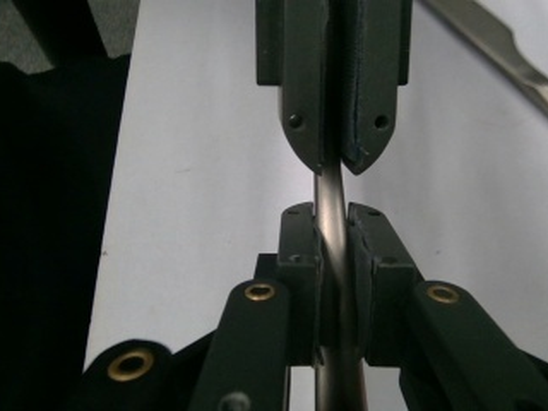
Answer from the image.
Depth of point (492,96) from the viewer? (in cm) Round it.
16
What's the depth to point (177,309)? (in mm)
140
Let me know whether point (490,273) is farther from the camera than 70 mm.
yes
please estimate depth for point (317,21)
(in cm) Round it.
7
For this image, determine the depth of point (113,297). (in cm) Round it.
14
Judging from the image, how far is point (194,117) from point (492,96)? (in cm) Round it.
14
